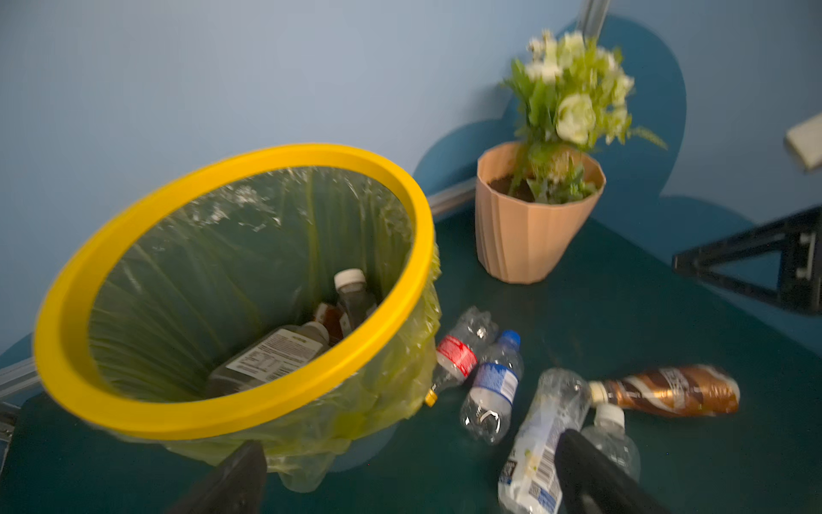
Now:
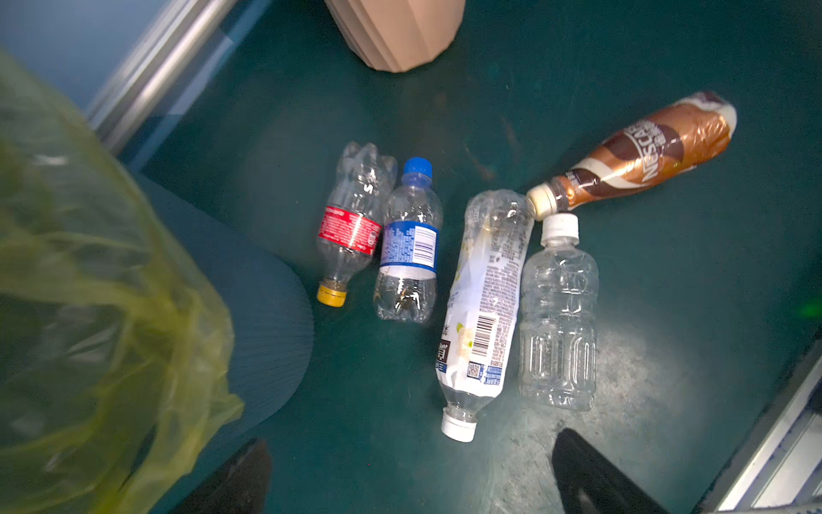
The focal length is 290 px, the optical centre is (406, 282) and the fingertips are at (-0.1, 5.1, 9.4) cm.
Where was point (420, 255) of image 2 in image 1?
[505, 390]
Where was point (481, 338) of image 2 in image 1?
[544, 467]
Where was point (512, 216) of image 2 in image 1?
[577, 390]
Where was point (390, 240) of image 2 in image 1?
[486, 371]
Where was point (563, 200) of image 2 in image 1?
[613, 399]
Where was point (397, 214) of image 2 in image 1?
[493, 358]
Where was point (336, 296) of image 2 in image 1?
[432, 396]
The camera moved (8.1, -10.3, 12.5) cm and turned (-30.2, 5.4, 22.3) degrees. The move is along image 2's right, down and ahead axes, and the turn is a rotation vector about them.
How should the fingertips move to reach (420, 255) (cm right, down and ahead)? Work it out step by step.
Same point in image 1: (505, 390)
Lens distortion: small, but non-square pixels can throw off triangulation
Depth ≈ 26.8 cm
Right of the camera ≈ 1.3 cm
Down from the camera ≈ -2.3 cm
Offset = (right, down, depth) - fingertips = (1.3, -2.3, 26.8) - (-0.1, 5.1, 9.4) = (1.4, -7.4, 17.4) cm
Between the fingers? no
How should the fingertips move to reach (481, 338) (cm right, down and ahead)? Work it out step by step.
Same point in image 1: (544, 467)
Lens distortion: small, but non-square pixels can throw off triangulation
Depth ≈ 24.5 cm
Right of the camera ≈ 6.4 cm
Down from the camera ≈ 4.4 cm
Offset = (right, down, depth) - fingertips = (6.4, 4.4, 24.5) - (-0.1, 5.1, 9.4) = (6.5, -0.7, 15.1) cm
Between the fingers? no
